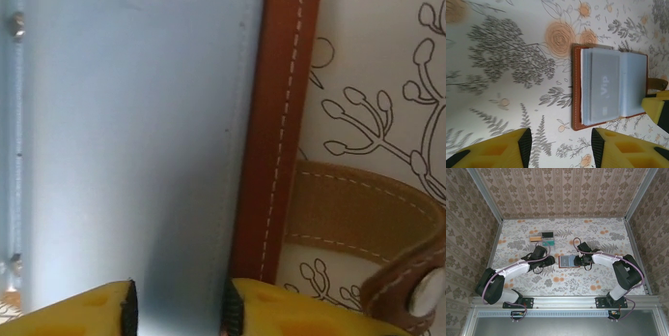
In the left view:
end effector centering move for the card holder at pixel column 286, row 95 ... 2 cm to the right, then 5 cm up
the card holder at pixel column 286, row 95 camera range ... 9 cm
